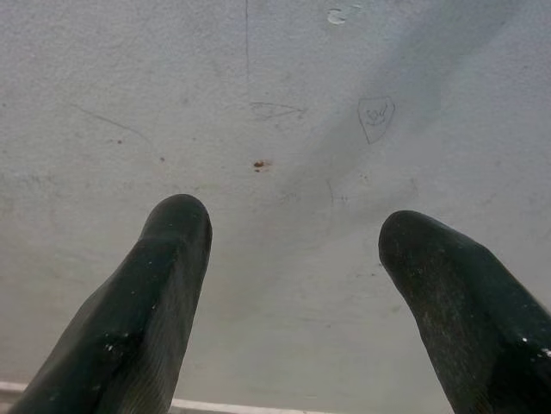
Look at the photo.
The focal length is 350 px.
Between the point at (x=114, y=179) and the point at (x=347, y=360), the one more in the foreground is the point at (x=114, y=179).
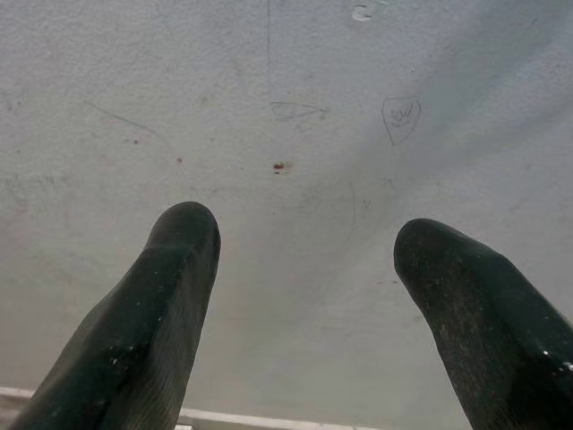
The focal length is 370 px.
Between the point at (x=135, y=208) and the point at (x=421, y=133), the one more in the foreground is the point at (x=421, y=133).
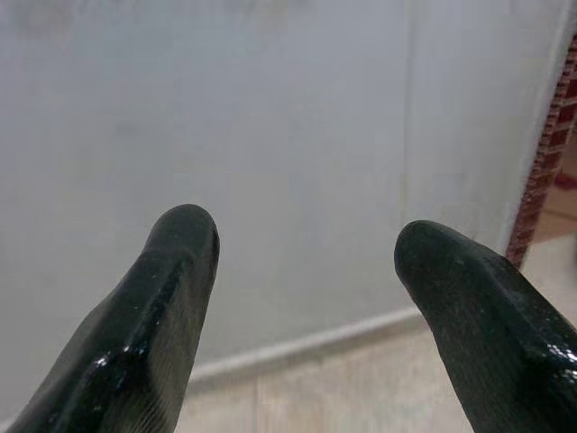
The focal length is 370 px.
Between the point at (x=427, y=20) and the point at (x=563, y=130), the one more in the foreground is the point at (x=427, y=20).
